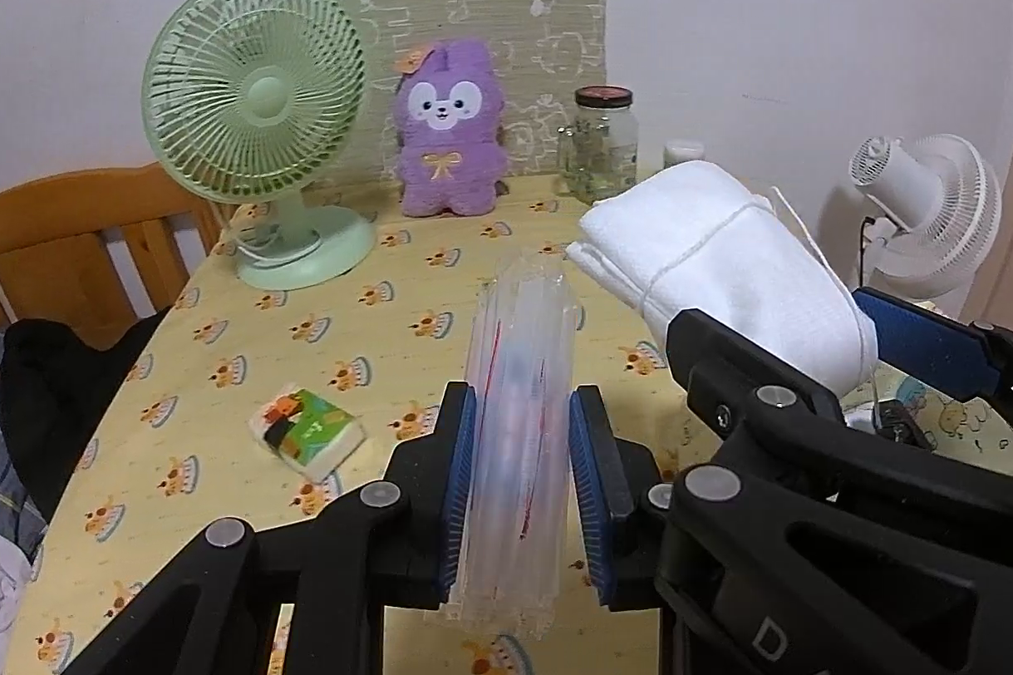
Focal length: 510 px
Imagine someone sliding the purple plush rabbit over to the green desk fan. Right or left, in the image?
Left
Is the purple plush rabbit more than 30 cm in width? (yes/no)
No
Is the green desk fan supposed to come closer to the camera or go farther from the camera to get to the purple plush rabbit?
Farther
